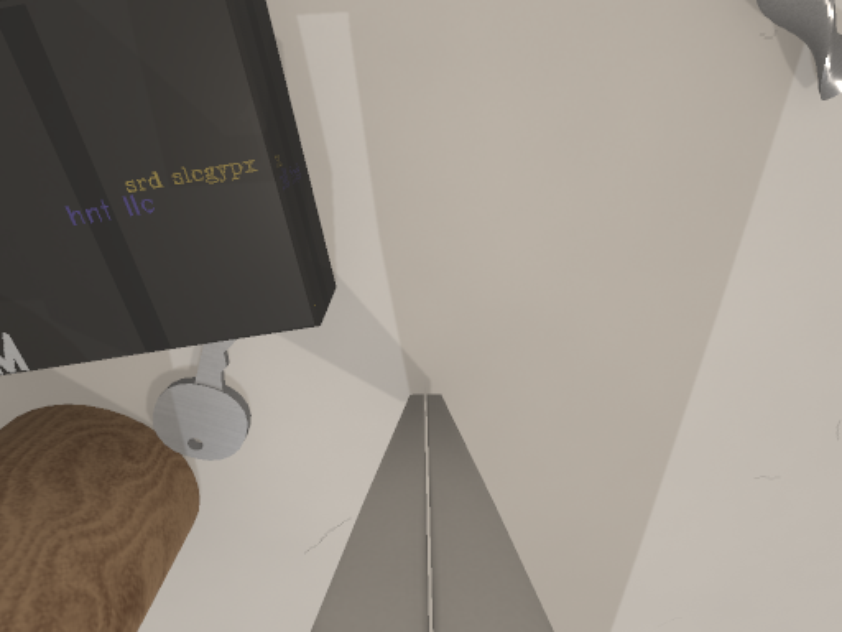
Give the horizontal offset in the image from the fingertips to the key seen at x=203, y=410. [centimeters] left by 5.7 centimeters
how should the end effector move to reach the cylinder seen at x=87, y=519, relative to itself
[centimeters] left by 7.1 centimeters / down by 0.9 centimeters / back by 3.0 centimeters
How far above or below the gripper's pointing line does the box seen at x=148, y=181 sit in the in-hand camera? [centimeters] up by 5.8 centimeters
